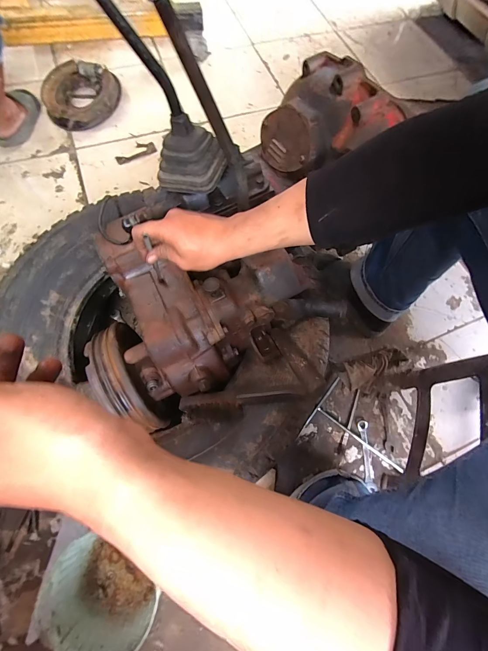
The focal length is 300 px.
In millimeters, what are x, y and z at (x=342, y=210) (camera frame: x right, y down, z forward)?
(105, -122, 317)

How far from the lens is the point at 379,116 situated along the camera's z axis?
0.440 m

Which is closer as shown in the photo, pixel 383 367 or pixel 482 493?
pixel 482 493

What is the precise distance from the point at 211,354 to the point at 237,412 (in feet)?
0.390

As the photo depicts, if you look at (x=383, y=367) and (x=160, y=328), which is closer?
(x=160, y=328)

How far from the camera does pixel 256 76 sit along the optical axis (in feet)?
4.011

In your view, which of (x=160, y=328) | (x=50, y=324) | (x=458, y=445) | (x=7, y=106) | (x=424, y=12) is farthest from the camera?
(x=424, y=12)

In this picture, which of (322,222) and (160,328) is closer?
(322,222)

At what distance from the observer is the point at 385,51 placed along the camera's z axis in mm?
1295

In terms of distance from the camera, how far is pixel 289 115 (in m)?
0.539

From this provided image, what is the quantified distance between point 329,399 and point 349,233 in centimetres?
49.7

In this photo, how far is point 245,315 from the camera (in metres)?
0.513

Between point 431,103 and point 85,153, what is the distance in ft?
4.245

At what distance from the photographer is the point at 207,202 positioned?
0.531 metres

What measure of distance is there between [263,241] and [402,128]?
17.3 centimetres

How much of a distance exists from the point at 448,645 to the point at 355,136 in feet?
1.806

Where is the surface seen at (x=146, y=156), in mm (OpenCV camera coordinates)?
(-330, -572, 1002)

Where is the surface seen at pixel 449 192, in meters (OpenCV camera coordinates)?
(0.189, -0.122, 0.274)

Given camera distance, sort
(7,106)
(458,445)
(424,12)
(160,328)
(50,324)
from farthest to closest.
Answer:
(424,12) > (7,106) > (458,445) > (50,324) > (160,328)

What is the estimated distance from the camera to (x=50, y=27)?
97.4 cm

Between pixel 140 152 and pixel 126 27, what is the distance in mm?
750

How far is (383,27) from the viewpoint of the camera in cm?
136.0

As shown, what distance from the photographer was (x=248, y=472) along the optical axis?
0.507 meters
